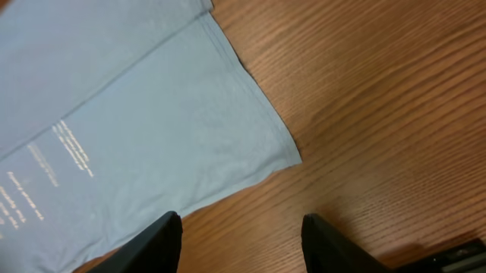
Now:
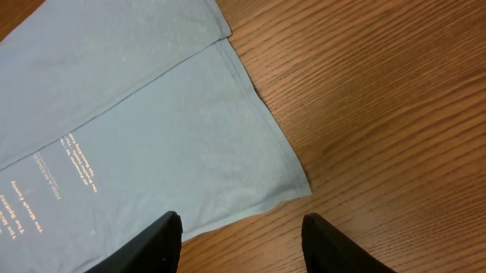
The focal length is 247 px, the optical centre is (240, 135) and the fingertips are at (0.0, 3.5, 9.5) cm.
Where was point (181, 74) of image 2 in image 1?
[167, 53]
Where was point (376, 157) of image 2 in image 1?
[363, 121]
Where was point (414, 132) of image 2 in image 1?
[400, 93]
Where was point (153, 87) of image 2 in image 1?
[139, 68]
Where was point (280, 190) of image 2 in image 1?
[271, 160]
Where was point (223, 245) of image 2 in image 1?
[220, 219]
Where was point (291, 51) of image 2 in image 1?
[274, 21]
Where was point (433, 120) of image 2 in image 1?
[419, 80]
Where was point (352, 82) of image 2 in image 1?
[336, 47]
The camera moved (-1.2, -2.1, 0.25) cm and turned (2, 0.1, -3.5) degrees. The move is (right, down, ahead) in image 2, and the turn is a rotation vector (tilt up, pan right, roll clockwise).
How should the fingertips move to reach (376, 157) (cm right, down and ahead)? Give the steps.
Match in image 1: (363, 121)
Lens distortion: small
With the camera's turn undone = (363, 121) rotated by (-2, -0.1, 3.5) degrees = (363, 137)
Shift in y = 137 - 157 = -20 px
Pixels from centre = 137 - 135 = 2 px
Depth = (focal length * move down - pixels from centre * move ahead) / shift = (247 * (-2.1) - 2 * 0.25) / (-20) = (-518.7 - 0.5) / (-20) = -519.2 / (-20) = 26.0 cm
Right of the camera = (x - centre x) * depth / focal length = (376 - 240) * 26.0 / 247 = 14.3 cm
Down from the camera = (y - centre y) * depth / focal length = (157 - 135) * 26.0 / 247 = 2.3 cm
Offset = (right, down, depth) - fingertips = (14.3, 2.3, 26.0) - (0.0, 3.5, 9.5) = (14.3, -1.2, 16.5) cm
Would the fingertips close on that exact spot? no
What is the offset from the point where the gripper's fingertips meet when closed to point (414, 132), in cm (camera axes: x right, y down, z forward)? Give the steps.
Match in image 1: (400, 93)
Lens distortion: small
With the camera's turn undone = (400, 93) rotated by (-2, -0.1, 3.5) degrees = (401, 112)
Shift in y = 112 - 132 = -20 px
Pixels from centre = 112 - 135 = -23 px
Depth = (focal length * move down - pixels from centre * move ahead) / shift = (247 * (-2.1) - (-23) * 0.25) / (-20) = (-518.7 - (-5.75)) / (-20) = -512.95 / (-20) = 25.6 cm
Right of the camera: about 18.2 cm
Down from the camera: about -0.3 cm
Offset = (right, down, depth) - fingertips = (18.2, -0.3, 25.6) - (0.0, 3.5, 9.5) = (18.2, -3.8, 16.1) cm
Would the fingertips close on that exact spot? no
